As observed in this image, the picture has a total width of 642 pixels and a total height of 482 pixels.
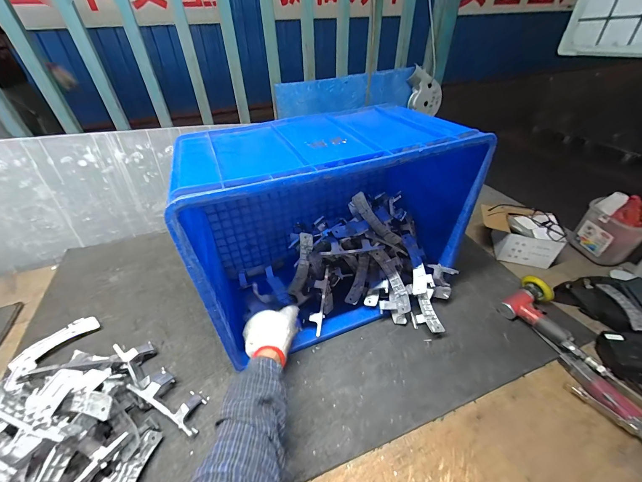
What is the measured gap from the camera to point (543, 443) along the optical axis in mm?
462

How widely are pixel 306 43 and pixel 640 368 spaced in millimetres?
1107

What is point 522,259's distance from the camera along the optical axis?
76.7 cm

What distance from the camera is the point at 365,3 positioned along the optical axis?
826mm

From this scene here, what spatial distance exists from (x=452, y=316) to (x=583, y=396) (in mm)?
248

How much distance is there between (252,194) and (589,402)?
67.6 centimetres

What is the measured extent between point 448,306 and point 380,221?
0.898 feet

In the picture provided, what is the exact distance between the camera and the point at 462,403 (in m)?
0.517

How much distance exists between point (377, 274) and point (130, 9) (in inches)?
34.80

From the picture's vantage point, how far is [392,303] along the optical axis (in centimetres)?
63.3

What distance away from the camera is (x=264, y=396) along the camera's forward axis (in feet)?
1.269

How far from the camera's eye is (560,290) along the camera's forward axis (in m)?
0.669

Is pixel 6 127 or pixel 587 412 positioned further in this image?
pixel 6 127

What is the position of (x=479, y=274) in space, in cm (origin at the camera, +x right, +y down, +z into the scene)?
(43.3, 9.0, 75.3)

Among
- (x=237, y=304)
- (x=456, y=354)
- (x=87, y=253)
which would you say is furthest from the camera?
(x=87, y=253)

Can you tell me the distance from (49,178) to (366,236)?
876 mm

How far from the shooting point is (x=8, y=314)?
2.266 feet

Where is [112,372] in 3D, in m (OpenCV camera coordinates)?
(-0.400, 0.252, 0.528)

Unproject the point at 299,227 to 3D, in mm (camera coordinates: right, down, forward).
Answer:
(-58, -38, 755)

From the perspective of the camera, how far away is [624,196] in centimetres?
69.0

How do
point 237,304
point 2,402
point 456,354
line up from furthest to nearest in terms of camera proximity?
point 237,304, point 456,354, point 2,402

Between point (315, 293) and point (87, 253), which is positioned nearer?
point (315, 293)

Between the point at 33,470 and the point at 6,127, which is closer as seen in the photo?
the point at 33,470
